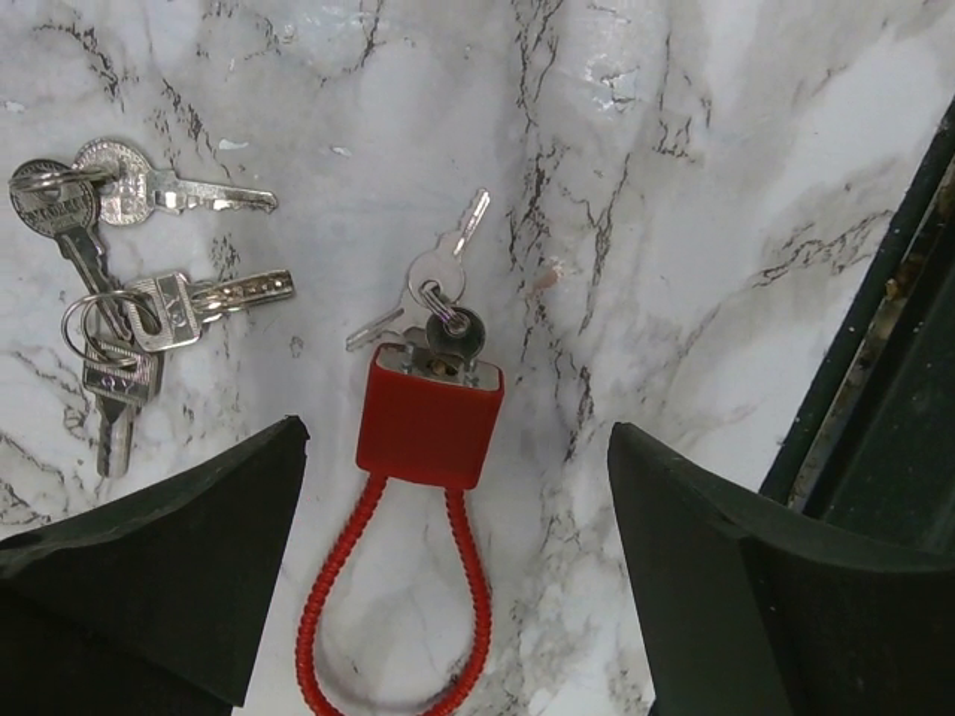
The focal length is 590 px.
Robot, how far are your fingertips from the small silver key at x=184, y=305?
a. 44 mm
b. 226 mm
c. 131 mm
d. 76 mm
d
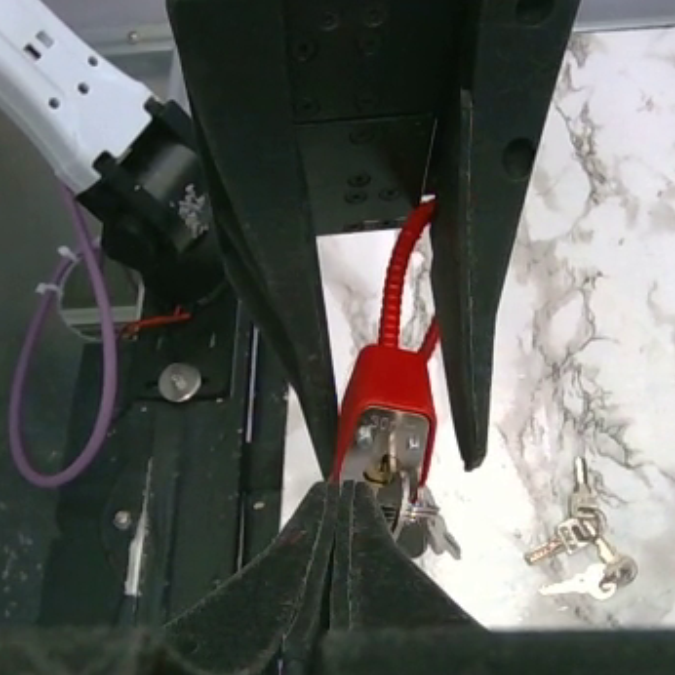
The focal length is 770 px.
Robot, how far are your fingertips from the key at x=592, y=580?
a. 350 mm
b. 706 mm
a
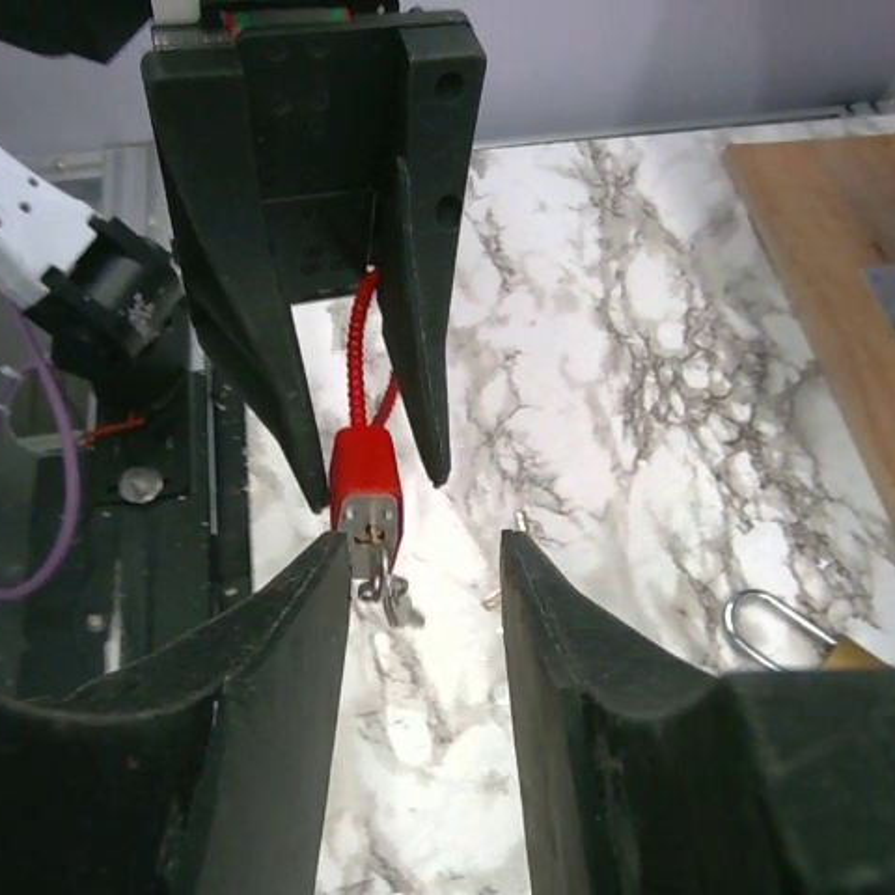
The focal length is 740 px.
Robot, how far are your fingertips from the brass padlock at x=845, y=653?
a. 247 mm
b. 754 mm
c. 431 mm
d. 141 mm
c
